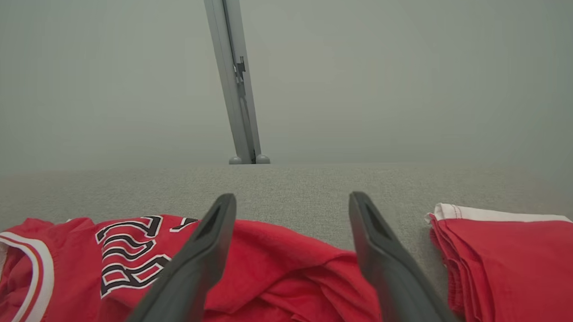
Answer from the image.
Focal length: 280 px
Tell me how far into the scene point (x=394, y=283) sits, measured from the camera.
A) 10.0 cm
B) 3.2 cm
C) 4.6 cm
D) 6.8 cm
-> D) 6.8 cm
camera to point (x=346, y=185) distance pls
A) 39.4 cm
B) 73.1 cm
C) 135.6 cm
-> A) 39.4 cm
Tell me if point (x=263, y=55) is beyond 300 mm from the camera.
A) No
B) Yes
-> B) Yes
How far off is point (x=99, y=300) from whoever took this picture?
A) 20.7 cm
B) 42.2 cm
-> A) 20.7 cm
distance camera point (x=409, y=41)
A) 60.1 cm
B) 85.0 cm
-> A) 60.1 cm
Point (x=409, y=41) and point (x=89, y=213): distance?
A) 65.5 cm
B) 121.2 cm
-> A) 65.5 cm
